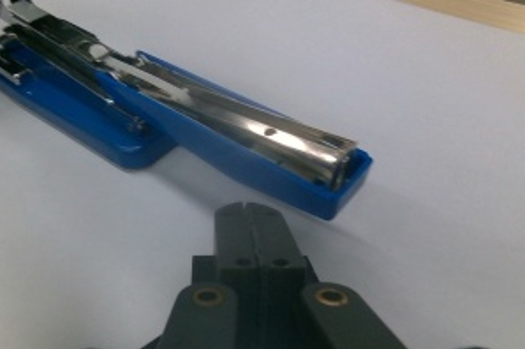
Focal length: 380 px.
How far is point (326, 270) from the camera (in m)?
0.13
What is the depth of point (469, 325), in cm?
12.0
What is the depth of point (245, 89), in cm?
20.4
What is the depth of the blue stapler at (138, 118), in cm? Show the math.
True size: about 4.7 cm
Endpoints: (119, 164), (163, 62)
Size in the image = sqrt((163 - 119)^2 + (164 - 62)^2) = 111 px
Depth = focal length * true size / size in the image = 380 * 4.7 / 111 = 16.1 cm
